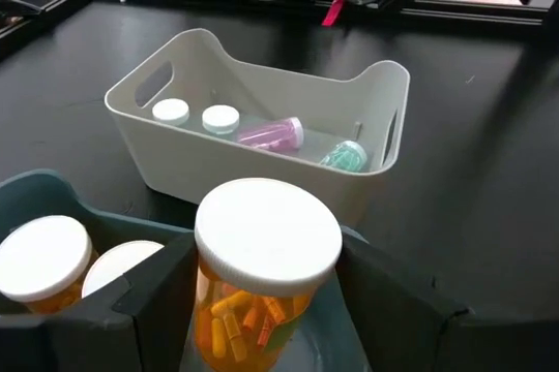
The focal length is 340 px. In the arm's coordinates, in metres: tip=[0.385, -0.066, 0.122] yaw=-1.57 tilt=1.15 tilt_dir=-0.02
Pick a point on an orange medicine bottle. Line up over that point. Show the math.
Orange medicine bottle: at (256, 301)
Spot straight below the gripper: (268, 247)
Offset right in the image ≈ -0.005 m
Offset up in the image ≈ -0.021 m
Image right, in the arm's axes = (cos(yaw), sin(yaw)) = (cos(-1.57), sin(-1.57)) = (0.001, -1.000)
Image up, in the arm's axes = (-sin(yaw), cos(yaw)) = (1.000, 0.001)
Move = offset right × image right + offset up × image up = -0.005 × (0.001, -1.000) + (-0.021) × (1.000, 0.001) = (-0.021, 0.005) m
Target = tip + move = (0.385, -0.066) + (-0.021, 0.005) = (0.364, -0.061) m
Distance to move = √((-0.021)² + 0.005²) = 0.022 m
Lined up before moving (within 0.02 m)? 0.022 ≥ 0.02, so no
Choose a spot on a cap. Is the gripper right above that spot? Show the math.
Cap: at (268, 236)
Spot straight below the gripper: (268, 247)
Offset right in the image ≈ -0.001 m
Offset up in the image ≈ -0.005 m (as if seen from straight overhead; perspective puts the point's pixel above the landing spot)
Image right, in the arm's axes = (cos(yaw), sin(yaw)) = (cos(-1.57), sin(-1.57)) = (0.001, -1.000)
Image up, in the arm's axes = (-sin(yaw), cos(yaw)) = (1.000, 0.001)
Move = offset right × image right + offset up × image up = -0.001 × (0.001, -1.000) + (-0.005) × (1.000, 0.001) = (-0.005, 0.001) m
Target = tip + move = (0.385, -0.066) + (-0.005, 0.001) = (0.380, -0.065) m
Distance to move = √((-0.005)² + 0.001²) = 0.005 m
Lined up (within 0.02 m)? 0.005 < 0.02, so yes
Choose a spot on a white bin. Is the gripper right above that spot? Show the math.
White bin: at (214, 158)
Spot straight below the gripper: (268, 247)
Offset right in the image ≈ -0.022 m
Offset up in the image ≈ 0.099 m
Image right, in the arm's axes = (cos(yaw), sin(yaw)) = (cos(-1.57), sin(-1.57)) = (0.001, -1.000)
Image up, in the arm's axes = (-sin(yaw), cos(yaw)) = (1.000, 0.001)
Move = offset right × image right + offset up × image up = -0.022 × (0.001, -1.000) + 0.099 × (1.000, 0.001) = (0.099, 0.022) m
Target = tip + move = (0.385, -0.066) + (0.099, 0.022) = (0.484, -0.044) m
Distance to move = √(0.099² + 0.022²) = 0.101 m
Lined up (within 0.02 m)? 0.101 ≥ 0.02, so no
